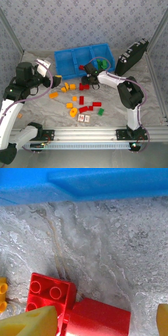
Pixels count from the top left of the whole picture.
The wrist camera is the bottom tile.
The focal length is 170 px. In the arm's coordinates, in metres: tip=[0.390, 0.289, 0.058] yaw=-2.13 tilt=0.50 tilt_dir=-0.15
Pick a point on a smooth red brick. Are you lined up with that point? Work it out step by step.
Smooth red brick: at (96, 326)
Spot straight below the gripper: (117, 296)
Offset right in the image: about -0.008 m
Offset up in the image: about -0.010 m
Image right, in the arm's axes = (cos(yaw), sin(yaw)) = (cos(-2.13), sin(-2.13)) = (-0.531, -0.848)
Image up, in the arm's axes = (-sin(yaw), cos(yaw)) = (0.848, -0.531)
Move = offset right * image right + offset up * image up = -0.008 * (-0.531, -0.848) + (-0.010) * (0.848, -0.531) = (-0.004, 0.012) m
Goal = tip + move = (0.390, 0.289) + (-0.004, 0.012) = (0.386, 0.301) m
Distance to move = sqrt((-0.004)^2 + 0.012^2) = 0.013 m
Lined up (within 0.02 m)? 0.013 < 0.02, so yes
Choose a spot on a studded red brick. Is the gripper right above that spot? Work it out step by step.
Studded red brick: at (49, 295)
Spot straight below the gripper: (117, 296)
Offset right in the image: about -0.048 m
Offset up in the image: about 0.004 m
Image right, in the arm's axes = (cos(yaw), sin(yaw)) = (cos(-2.13), sin(-2.13)) = (-0.531, -0.848)
Image up, in the arm's axes = (-sin(yaw), cos(yaw)) = (0.848, -0.531)
Move = offset right * image right + offset up * image up = -0.048 * (-0.531, -0.848) + 0.004 * (0.848, -0.531) = (0.029, 0.039) m
Goal = tip + move = (0.390, 0.289) + (0.029, 0.039) = (0.419, 0.328) m
Distance to move = sqrt(0.029^2 + 0.039^2) = 0.049 m
Lined up (within 0.02 m)? 0.049 >= 0.02, so no
